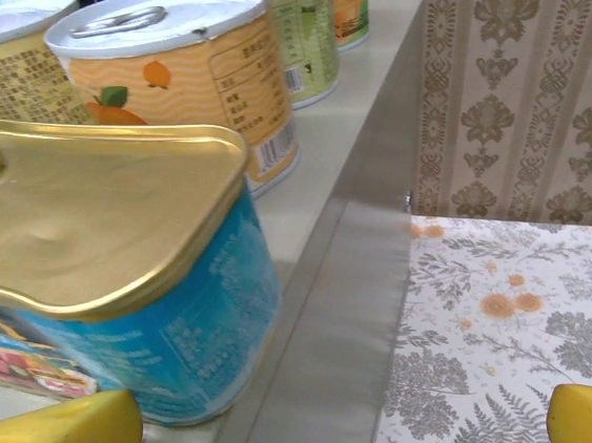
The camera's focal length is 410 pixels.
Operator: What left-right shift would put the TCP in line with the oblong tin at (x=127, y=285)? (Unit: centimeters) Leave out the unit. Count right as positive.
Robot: -3.6
